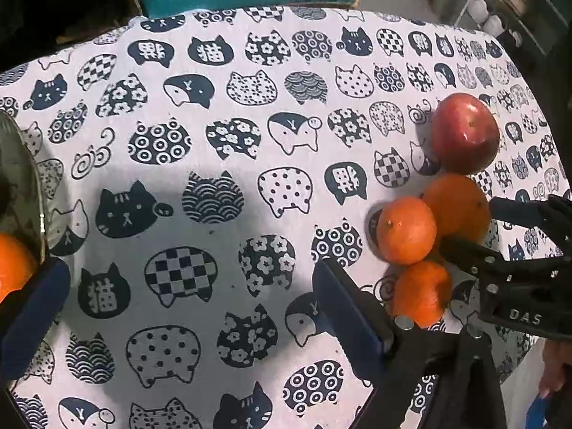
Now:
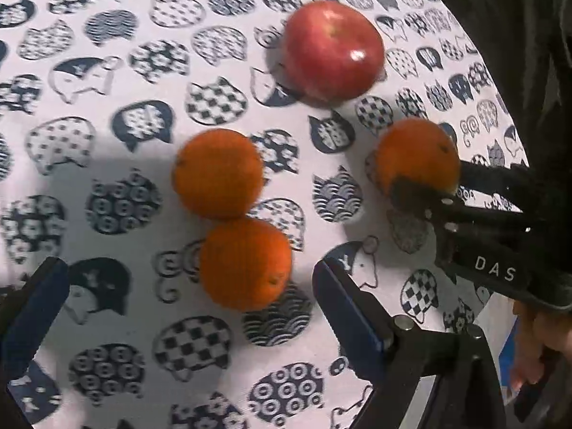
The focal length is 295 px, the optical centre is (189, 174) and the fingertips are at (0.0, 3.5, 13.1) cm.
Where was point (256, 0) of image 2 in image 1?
[405, 78]
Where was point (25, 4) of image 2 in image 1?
[220, 44]
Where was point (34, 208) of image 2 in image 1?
[267, 246]
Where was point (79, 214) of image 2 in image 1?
[306, 254]
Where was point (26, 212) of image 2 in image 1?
[260, 250]
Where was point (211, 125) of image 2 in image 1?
[391, 188]
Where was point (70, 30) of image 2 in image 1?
[273, 83]
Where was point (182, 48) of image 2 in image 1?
[363, 118]
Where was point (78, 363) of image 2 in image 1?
[294, 381]
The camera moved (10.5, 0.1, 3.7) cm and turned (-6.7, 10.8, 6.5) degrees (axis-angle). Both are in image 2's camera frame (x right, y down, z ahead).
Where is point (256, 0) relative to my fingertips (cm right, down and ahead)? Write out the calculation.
In image 1: (405, 78)
Lens distortion: too large to triangulate
Depth ~ 21.8 cm
Right of the camera ~ 5.8 cm
Down from the camera ~ -15.0 cm
Offset = (right, down, depth) - fingertips = (5.8, -15.0, 21.8) - (0.0, 3.5, 13.1) = (5.8, -18.5, 8.7) cm
Between the fingers? no
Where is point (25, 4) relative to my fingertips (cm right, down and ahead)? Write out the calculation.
In image 1: (220, 44)
Lens distortion: too large to triangulate
Depth ~ 18.5 cm
Right of the camera ~ -13.5 cm
Down from the camera ~ -13.9 cm
Offset = (right, down, depth) - fingertips = (-13.5, -13.9, 18.5) - (0.0, 3.5, 13.1) = (-13.5, -17.4, 5.4) cm
Between the fingers? no
